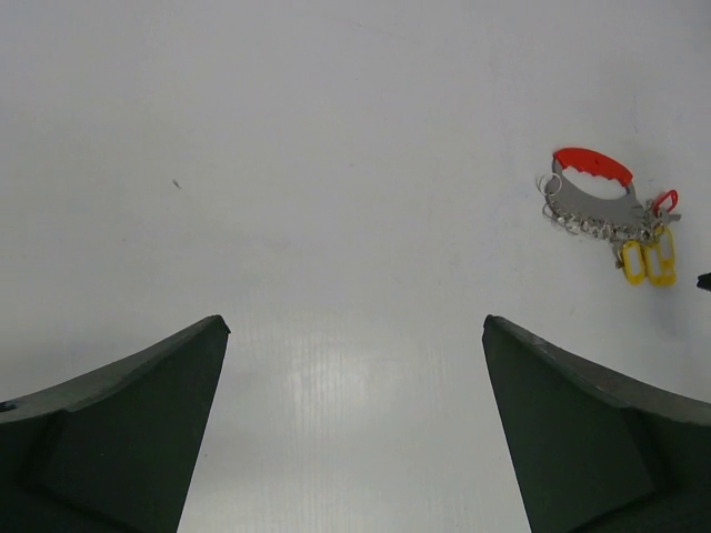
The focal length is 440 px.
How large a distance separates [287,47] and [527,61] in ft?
0.903

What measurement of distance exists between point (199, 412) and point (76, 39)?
28.9 centimetres

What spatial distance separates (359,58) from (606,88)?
333 millimetres

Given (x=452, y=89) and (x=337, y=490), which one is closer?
(x=337, y=490)

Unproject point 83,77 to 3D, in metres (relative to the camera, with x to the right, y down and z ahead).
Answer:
(-0.179, -0.128, 0.282)

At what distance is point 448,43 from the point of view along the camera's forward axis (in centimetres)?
42.6

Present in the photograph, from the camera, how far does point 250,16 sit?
341 mm

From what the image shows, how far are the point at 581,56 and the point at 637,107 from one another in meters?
0.099

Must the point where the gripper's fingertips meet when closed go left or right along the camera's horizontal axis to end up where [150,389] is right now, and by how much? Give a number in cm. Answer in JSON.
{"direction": "left", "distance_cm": 4.4}

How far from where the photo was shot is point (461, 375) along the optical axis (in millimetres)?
347

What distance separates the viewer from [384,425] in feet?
1.029

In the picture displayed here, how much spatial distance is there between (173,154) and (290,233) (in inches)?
3.73

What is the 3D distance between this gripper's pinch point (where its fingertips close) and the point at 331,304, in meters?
0.169

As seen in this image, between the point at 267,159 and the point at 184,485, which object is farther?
the point at 267,159

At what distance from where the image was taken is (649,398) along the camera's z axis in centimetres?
7.9

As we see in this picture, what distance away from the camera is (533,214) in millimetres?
420

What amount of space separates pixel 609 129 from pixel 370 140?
322 mm

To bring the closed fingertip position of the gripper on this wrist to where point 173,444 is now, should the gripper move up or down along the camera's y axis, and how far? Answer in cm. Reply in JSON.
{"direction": "down", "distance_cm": 2.6}

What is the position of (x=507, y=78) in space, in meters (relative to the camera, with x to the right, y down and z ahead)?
(0.156, -0.204, 0.451)

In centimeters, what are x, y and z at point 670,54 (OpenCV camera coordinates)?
(43.2, -30.2, 59.6)

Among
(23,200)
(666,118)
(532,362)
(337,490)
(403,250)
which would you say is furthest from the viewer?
(666,118)

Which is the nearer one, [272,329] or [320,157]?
[272,329]

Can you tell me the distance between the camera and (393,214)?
1.163ft

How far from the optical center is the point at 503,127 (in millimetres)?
431

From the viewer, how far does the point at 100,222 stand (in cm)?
26.8

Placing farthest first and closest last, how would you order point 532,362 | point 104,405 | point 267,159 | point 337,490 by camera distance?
1. point 267,159
2. point 337,490
3. point 532,362
4. point 104,405

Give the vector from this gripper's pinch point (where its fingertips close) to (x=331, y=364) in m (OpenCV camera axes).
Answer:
(-0.017, 0.047, 0.158)
